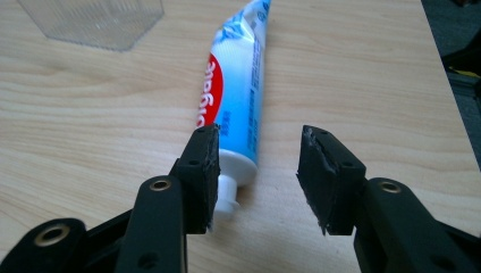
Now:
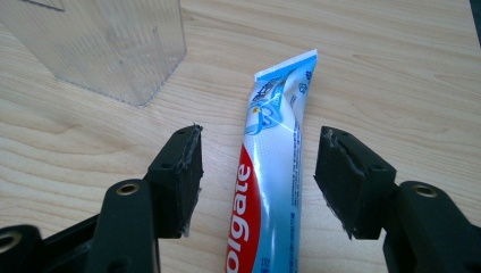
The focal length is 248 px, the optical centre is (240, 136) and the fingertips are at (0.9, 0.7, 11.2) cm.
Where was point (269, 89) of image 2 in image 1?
[232, 18]
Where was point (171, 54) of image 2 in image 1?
[151, 15]
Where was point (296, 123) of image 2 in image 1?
[256, 38]
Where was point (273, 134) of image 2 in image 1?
[236, 43]
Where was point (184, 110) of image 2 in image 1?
[162, 52]
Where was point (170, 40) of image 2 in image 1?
[150, 6]
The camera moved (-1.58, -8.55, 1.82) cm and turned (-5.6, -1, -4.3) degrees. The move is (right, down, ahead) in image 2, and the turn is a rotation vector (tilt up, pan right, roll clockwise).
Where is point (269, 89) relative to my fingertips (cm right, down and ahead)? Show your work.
Same point in image 1: (232, 18)
Lens distortion: small
Corrected for the turn = (232, 18) rotated by (5.6, 1, 4.3) degrees = (246, -13)
Disparity in y = -13 - 89 = -102 px
Pixels from centre = -13 - 136 = -149 px
Depth = (focal length * move down - pixels from centre * move ahead) / disparity = (248 * (-8.55) - (-149) * 1.82) / (-102) = (-2120.4 - (-271.18)) / (-102) = -1849.22 / (-102) = 18.1 cm
Right of the camera = (x - centre x) * depth / focal length = (269 - 240) * 18.1 / 248 = 2.1 cm
Down from the camera = (y - centre y) * depth / focal length = (89 - 136) * 18.1 / 248 = -3.4 cm
From the fingertips = (right, down, depth) - fingertips = (2.1, -3.4, 18.1) - (0.9, 0.7, 11.2) = (1.2, -4.1, 6.9) cm
If I closed now, would that point be between the fingertips? no
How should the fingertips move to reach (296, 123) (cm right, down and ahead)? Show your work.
Same point in image 1: (256, 38)
Lens distortion: small
Corrected for the turn = (256, 38) rotated by (5.6, 1, 4.3) degrees = (270, 10)
Disparity in y = 10 - 123 = -113 px
Pixels from centre = 10 - 136 = -126 px
Depth = (focal length * move down - pixels from centre * move ahead) / disparity = (248 * (-8.55) - (-126) * 1.82) / (-113) = (-2120.4 - (-229.32)) / (-113) = -1891.08 / (-113) = 16.7 cm
Right of the camera = (x - centre x) * depth / focal length = (296 - 240) * 16.7 / 248 = 3.8 cm
Down from the camera = (y - centre y) * depth / focal length = (123 - 136) * 16.7 / 248 = -0.9 cm
From the fingertips = (right, down, depth) - fingertips = (3.8, -0.9, 16.7) - (0.9, 0.7, 11.2) = (2.9, -1.6, 5.5) cm
If I closed now, would that point be between the fingertips? no
